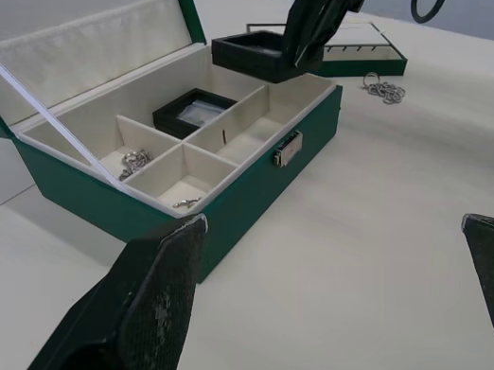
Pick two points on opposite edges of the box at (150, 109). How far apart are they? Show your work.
Real span ≈ 23.5 cm
Opposite edges: (28, 15), (270, 202)
Span in pixels = √((270 − 28)² + (202 − 15)²) = 306 px
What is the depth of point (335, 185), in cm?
34.0
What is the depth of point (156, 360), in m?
0.07
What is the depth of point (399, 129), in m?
0.42
